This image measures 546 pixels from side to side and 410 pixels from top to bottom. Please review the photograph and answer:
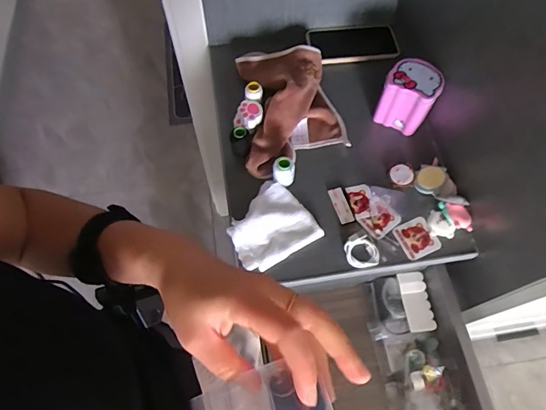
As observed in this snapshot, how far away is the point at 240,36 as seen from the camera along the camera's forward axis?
2.358ft

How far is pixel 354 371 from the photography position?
0.245 m

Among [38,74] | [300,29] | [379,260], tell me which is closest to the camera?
[379,260]

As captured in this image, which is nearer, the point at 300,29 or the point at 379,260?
the point at 379,260

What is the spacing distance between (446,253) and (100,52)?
1.271m

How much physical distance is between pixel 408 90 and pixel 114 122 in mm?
1057

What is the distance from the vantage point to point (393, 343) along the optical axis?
643mm

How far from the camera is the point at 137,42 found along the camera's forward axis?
139.5 cm

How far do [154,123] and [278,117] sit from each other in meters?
0.886

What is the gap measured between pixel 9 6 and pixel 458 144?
4.827 ft

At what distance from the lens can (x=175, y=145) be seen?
1.364m

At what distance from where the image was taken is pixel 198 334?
0.252 m

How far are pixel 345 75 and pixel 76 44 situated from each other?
1017 mm

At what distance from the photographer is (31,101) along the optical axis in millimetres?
1256

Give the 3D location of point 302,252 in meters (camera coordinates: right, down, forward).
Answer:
(0.043, 0.069, 0.579)

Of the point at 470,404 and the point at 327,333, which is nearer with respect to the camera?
the point at 327,333

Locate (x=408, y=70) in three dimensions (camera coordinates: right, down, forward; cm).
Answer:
(20.4, -20.2, 60.2)

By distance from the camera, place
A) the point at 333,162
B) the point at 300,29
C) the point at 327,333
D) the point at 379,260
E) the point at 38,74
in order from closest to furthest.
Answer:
the point at 327,333, the point at 379,260, the point at 333,162, the point at 300,29, the point at 38,74

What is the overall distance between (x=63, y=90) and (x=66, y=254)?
1184mm

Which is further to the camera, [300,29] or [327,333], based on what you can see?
[300,29]

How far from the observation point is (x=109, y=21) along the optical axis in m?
1.355

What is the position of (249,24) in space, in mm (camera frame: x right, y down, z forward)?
(-41, -317, 703)

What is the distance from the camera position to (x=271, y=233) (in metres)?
0.569
